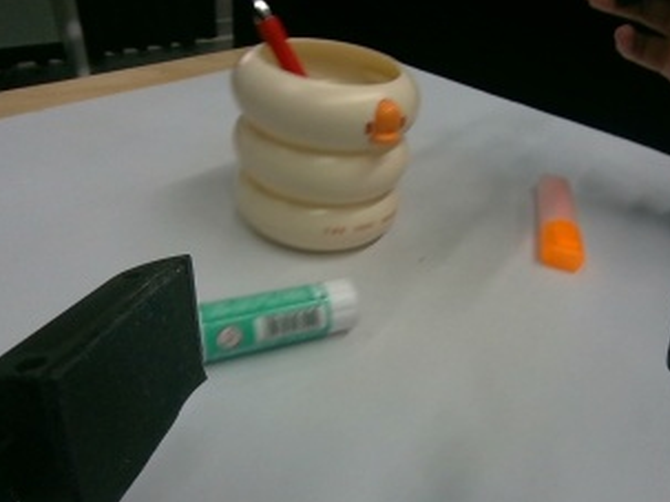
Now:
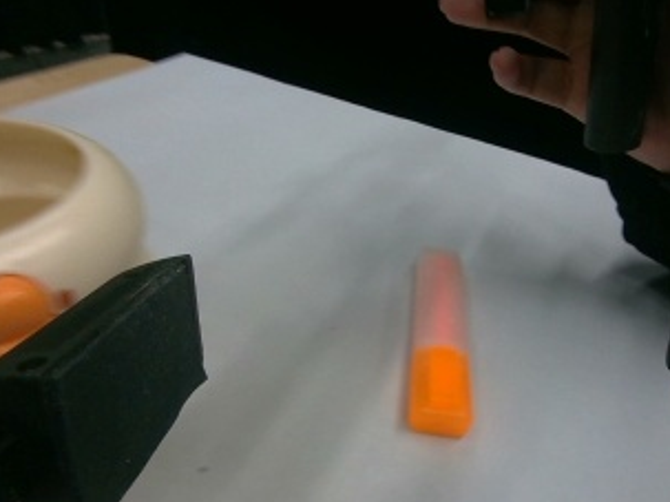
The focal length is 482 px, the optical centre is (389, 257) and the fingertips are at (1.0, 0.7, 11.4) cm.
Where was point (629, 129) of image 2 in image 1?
out of view
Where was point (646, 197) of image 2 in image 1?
out of view
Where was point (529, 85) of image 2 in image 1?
[639, 53]
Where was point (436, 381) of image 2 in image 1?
[560, 235]
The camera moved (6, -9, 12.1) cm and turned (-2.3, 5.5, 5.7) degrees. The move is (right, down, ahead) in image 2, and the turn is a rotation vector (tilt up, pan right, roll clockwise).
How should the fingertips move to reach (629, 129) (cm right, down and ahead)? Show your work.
Same point in image 1: out of view, so can't triangulate
Depth by eye ≈ 19.7 cm
Right of the camera = (x − centre x) × depth ÷ focal length = (629 − 389) × 19.7 ÷ 482 = 9.8 cm
Down from the camera = (y − centre y) × depth ÷ focal length = (129 − 257) × 19.7 ÷ 482 = -5.2 cm
Offset = (right, down, depth) − fingertips = (9.8, -5.2, 19.7) − (1.0, 0.7, 11.4) = (8.8, -5.9, 8.3) cm
Would the fingertips close on that exact spot? no
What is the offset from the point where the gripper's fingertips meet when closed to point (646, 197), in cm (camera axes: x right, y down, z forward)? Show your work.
Same point in image 1: out of view, so can't triangulate
Depth by eye ≈ 24.8 cm
Right of the camera ≈ 13.4 cm
Down from the camera ≈ -3.1 cm
Offset = (right, down, depth) − fingertips = (13.4, -3.1, 24.8) − (1.0, 0.7, 11.4) = (12.4, -3.8, 13.4) cm
Would the fingertips close on that exact spot? no
